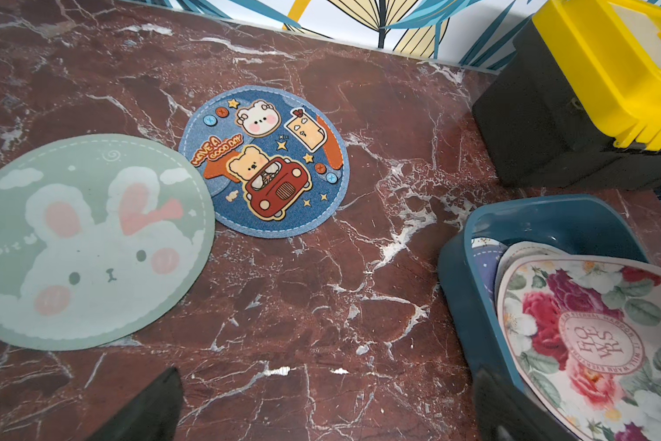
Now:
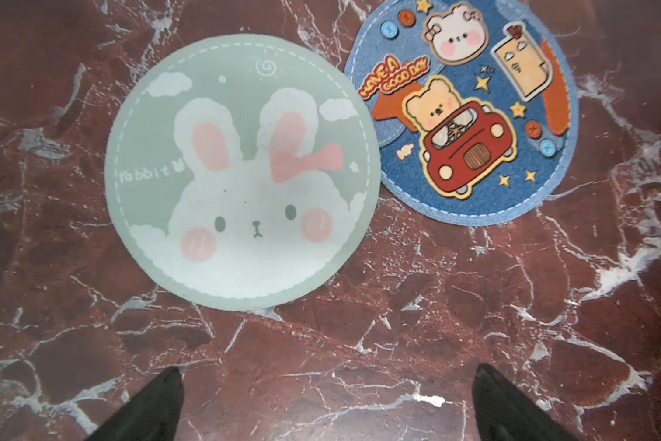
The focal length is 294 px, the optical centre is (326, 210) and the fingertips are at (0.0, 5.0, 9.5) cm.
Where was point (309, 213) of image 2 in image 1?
[158, 253]
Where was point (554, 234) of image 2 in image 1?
[348, 230]
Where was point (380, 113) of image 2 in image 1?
[210, 173]
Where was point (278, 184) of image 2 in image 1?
[128, 236]
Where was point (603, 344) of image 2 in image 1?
[394, 295]
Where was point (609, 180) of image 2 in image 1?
[375, 190]
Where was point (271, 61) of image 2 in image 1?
[116, 150]
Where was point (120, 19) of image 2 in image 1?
out of view
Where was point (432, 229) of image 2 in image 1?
[261, 245]
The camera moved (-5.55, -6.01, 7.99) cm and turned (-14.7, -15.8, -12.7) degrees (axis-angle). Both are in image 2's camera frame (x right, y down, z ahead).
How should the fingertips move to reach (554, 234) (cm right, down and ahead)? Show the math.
In image 1: (348, 230)
Lens distortion: small
Corrected for the turn = (348, 230) rotated by (14.7, 15.8, 12.7) degrees = (437, 167)
Shift in x = 437 - 554 = -117 px
Pixels from centre = 437 - 326 = 111 px
Depth = (focal length * move right - pixels from centre * move ahead) / shift = (294 * (-5.55) - 111 * 7.99) / (-117) = (-1631.7 - 886.89) / (-117) = -2518.59 / (-117) = 21.5 cm
Right of the camera = (x - centre x) * depth / focal length = (554 - 326) * 21.5 / 294 = 16.7 cm
Down from the camera = (y - centre y) * depth / focal length = (234 - 210) * 21.5 / 294 = 1.8 cm
From the fingertips = (right, down, depth) - fingertips = (16.7, 1.8, 21.5) - (0.0, 5.0, 9.5) = (16.7, -3.2, 12.0) cm
If I closed now, would that point be between the fingertips? no
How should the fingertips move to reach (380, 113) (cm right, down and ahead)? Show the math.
In image 1: (210, 173)
Lens distortion: small
Corrected for the turn = (210, 173) rotated by (14.7, 15.8, 12.7) degrees = (310, 81)
Shift in x = 310 - 380 = -70 px
Pixels from centre = 310 - 326 = -16 px
Depth = (focal length * move right - pixels from centre * move ahead) / shift = (294 * (-5.55) - (-16) * 7.99) / (-70) = (-1631.7 - (-127.84)) / (-70) = -1503.86 / (-70) = 21.5 cm
Right of the camera ~ 3.9 cm
Down from the camera ~ -6.6 cm
From the fingertips = (right, down, depth) - fingertips = (3.9, -6.6, 21.5) - (0.0, 5.0, 9.5) = (3.9, -11.6, 12.0) cm
If I closed now, would that point be between the fingertips? no
